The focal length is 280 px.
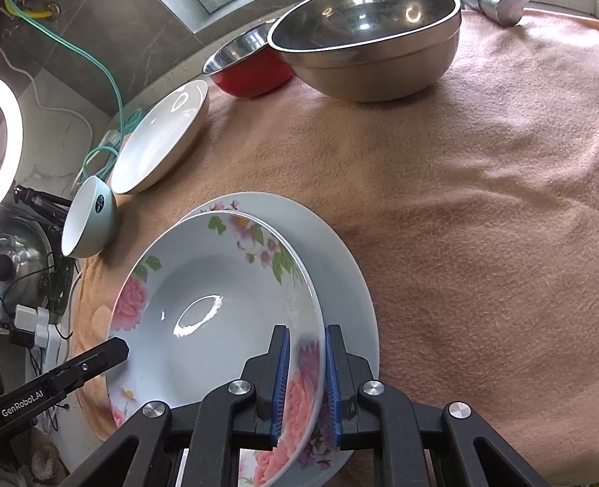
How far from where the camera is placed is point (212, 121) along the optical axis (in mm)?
294

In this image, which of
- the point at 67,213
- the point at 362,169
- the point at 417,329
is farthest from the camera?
the point at 67,213

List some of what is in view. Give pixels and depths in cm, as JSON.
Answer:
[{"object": "large stainless steel bowl", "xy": [368, 49], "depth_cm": 12.3}, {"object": "plain white flat plate", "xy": [345, 272], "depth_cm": 13.2}]

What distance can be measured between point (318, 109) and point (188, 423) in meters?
0.228

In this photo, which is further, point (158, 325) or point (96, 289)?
point (96, 289)

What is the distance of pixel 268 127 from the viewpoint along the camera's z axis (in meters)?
0.236

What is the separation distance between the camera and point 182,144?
26.2 centimetres

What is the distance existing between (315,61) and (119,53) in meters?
0.563

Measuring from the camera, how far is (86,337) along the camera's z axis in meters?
0.282

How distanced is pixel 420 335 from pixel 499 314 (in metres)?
0.044

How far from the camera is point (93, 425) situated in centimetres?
23.4

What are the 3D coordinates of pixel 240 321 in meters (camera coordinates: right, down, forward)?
(-0.036, 0.048, 0.166)

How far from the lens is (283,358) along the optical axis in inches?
3.78

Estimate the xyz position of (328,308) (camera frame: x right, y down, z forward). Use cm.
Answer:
(1.4, 3.1, 13.0)

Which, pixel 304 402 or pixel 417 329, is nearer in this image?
pixel 304 402

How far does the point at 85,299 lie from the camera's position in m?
0.308

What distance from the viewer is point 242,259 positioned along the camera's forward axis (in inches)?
6.72

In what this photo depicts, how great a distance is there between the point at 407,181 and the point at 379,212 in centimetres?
2.8
